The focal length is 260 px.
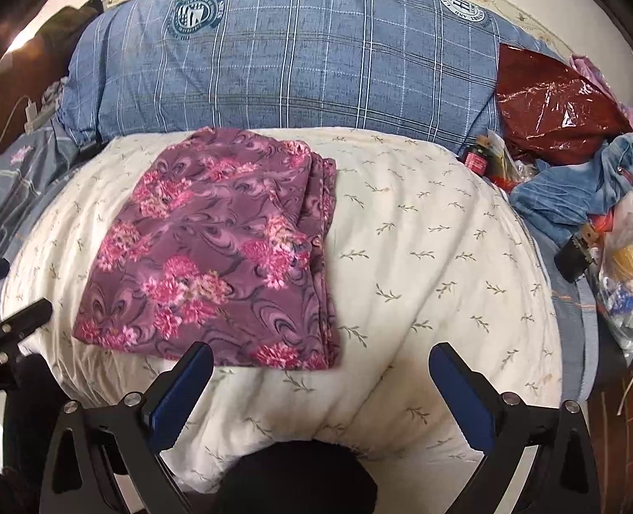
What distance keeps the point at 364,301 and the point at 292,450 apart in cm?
12.9

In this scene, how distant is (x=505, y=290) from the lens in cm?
22.2

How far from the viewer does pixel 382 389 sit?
0.17 metres

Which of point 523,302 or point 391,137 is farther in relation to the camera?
point 391,137

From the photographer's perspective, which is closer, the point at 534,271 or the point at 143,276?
the point at 143,276

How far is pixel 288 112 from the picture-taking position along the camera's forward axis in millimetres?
448

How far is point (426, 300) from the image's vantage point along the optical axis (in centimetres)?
21.6

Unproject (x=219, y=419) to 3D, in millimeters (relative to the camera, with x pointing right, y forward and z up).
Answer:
(-65, 140, -108)

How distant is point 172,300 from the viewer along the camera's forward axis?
14.4 centimetres

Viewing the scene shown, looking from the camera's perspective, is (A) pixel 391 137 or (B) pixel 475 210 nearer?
(B) pixel 475 210

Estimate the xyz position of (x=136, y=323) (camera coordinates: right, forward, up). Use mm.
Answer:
(-118, 136, -42)

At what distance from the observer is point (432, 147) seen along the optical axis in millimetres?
452

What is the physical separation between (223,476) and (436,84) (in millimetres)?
657

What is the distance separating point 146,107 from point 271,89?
0.955ft

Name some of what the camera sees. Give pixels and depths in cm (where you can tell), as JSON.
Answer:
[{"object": "quilt", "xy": [432, 275], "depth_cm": 23.3}, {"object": "garment", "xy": [217, 258], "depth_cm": 16.8}, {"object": "blue plaid pillow", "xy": [297, 64], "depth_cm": 39.8}, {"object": "dark red plastic bag", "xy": [554, 106]}]

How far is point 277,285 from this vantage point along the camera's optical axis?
169 millimetres

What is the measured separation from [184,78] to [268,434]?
1.987 ft

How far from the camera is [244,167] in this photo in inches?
10.49
